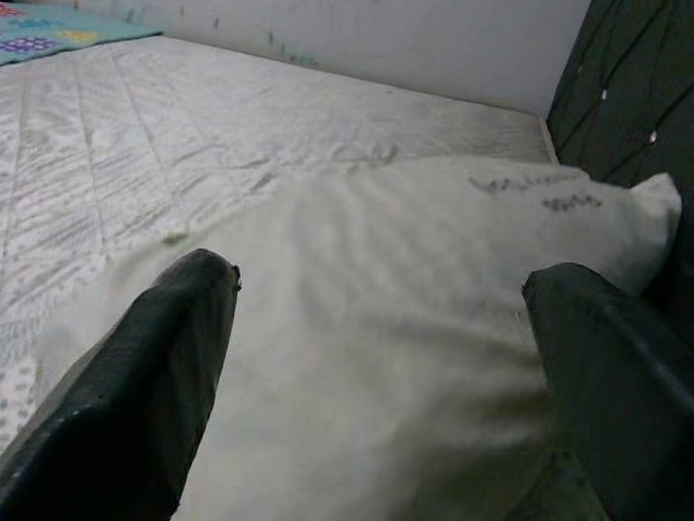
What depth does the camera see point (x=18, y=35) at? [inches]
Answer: 47.0
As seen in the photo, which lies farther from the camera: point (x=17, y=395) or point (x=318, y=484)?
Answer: point (x=17, y=395)
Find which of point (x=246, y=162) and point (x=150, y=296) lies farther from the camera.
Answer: point (x=246, y=162)
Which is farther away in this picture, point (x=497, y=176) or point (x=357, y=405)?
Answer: point (x=497, y=176)
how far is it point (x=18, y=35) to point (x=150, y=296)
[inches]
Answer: 60.3
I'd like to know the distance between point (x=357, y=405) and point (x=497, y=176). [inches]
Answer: 11.5
